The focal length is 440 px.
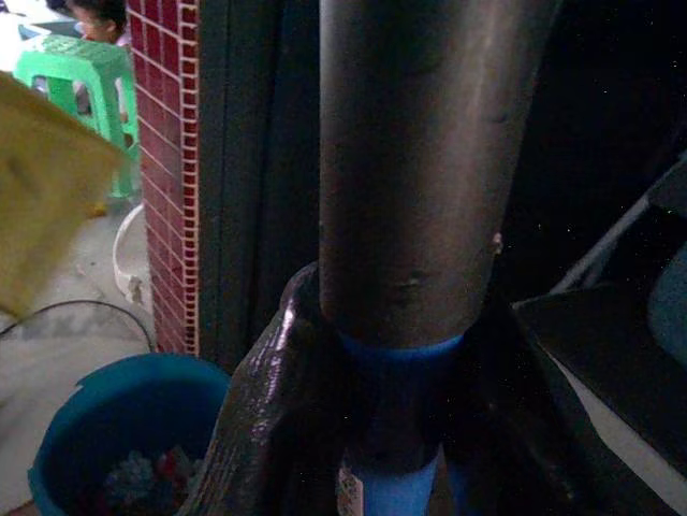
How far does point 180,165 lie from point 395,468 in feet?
2.038

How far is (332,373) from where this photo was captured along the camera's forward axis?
0.199 ft

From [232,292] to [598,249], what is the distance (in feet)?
2.380

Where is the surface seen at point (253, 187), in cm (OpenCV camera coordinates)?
(-14.6, -10.9, 69.4)

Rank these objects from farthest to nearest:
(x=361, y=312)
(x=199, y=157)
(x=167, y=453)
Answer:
1. (x=167, y=453)
2. (x=199, y=157)
3. (x=361, y=312)

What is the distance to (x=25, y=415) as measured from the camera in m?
0.832

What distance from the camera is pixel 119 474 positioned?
2.414ft

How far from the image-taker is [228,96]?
585 millimetres

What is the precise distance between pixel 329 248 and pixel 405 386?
0.024 m

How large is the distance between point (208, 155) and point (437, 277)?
623 mm

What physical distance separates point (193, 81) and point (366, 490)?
57.6 cm

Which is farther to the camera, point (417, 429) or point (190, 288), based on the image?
point (190, 288)

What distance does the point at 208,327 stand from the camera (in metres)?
0.850

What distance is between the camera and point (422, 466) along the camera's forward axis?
79 millimetres

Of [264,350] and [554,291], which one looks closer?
[264,350]

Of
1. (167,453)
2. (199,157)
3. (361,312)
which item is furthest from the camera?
(167,453)

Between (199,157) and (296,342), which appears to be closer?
(296,342)

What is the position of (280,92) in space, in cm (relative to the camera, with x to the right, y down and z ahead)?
(-8.9, -22.6, 59.9)

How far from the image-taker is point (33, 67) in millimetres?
1199

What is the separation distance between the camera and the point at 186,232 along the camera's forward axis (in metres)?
0.693

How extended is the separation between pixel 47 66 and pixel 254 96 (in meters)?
0.983

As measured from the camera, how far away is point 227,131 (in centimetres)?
61.5

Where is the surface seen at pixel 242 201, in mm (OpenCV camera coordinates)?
(-167, -87, 702)
